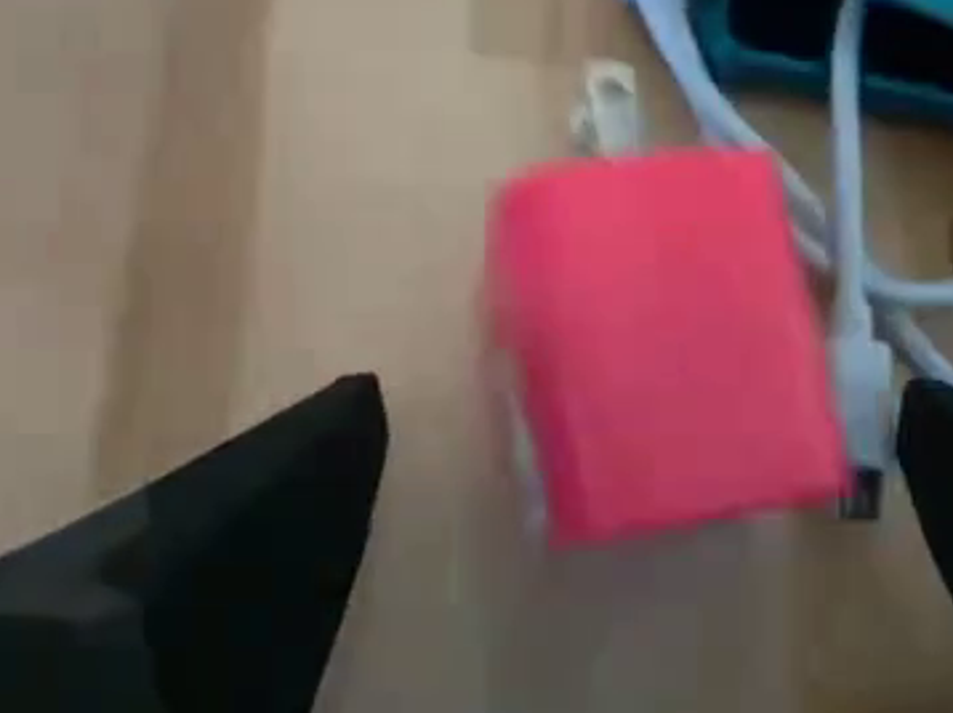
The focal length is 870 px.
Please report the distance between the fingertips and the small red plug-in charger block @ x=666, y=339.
approx 0.7 inches
